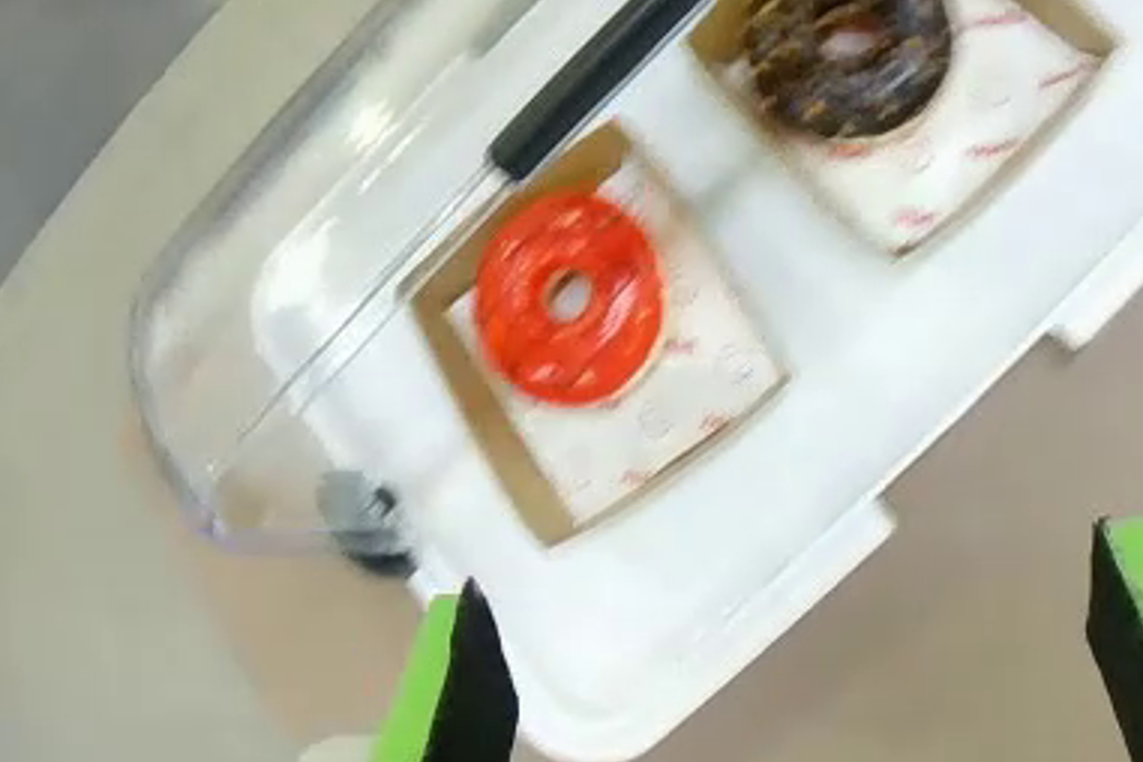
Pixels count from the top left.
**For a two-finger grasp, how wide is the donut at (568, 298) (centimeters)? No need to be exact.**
8cm

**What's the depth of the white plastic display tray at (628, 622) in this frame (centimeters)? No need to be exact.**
46cm

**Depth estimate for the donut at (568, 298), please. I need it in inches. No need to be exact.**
19in

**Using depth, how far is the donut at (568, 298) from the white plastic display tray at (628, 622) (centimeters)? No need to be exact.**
14cm

